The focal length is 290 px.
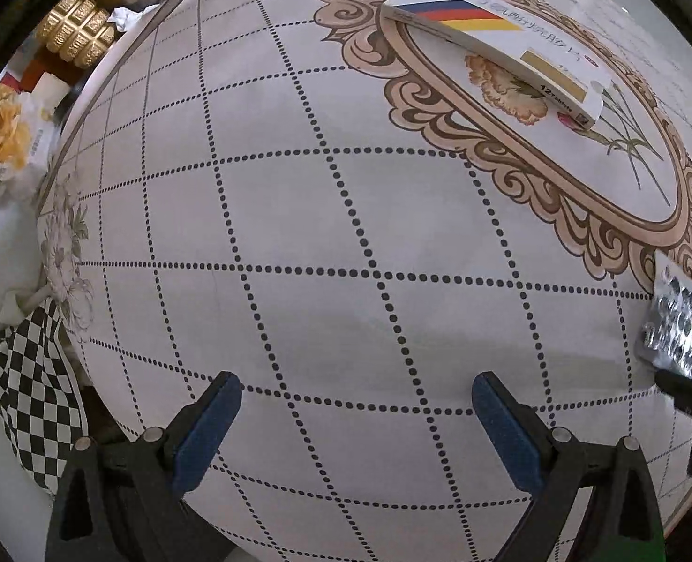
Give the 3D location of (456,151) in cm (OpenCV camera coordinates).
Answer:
(5.5, -6.6, 12.6)

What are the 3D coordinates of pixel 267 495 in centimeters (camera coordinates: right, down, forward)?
(-5.0, 13.0, 13.5)

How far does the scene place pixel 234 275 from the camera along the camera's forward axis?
0.141 m

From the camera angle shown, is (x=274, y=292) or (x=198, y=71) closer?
(x=274, y=292)

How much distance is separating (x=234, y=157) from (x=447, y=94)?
12.4 cm

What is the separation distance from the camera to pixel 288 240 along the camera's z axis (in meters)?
0.138

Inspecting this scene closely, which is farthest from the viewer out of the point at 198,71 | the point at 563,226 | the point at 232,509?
the point at 198,71

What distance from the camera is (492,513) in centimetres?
11.0

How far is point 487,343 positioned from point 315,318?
0.270 ft

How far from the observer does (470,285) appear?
123mm

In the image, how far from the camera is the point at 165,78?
0.165 meters

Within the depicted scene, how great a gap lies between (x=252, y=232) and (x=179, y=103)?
0.134 m

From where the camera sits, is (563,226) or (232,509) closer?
(563,226)

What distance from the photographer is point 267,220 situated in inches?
5.52

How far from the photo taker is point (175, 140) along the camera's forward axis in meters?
0.155

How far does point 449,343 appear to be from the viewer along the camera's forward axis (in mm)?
123

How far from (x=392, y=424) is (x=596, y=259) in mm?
139

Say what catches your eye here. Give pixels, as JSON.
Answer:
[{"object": "black-and-white checkered cloth", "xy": [29, 394]}, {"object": "yellow-flowered bag", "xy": [5, 137]}, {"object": "white medicine box", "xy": [493, 42]}, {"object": "gold ribbed jar", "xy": [78, 28]}]
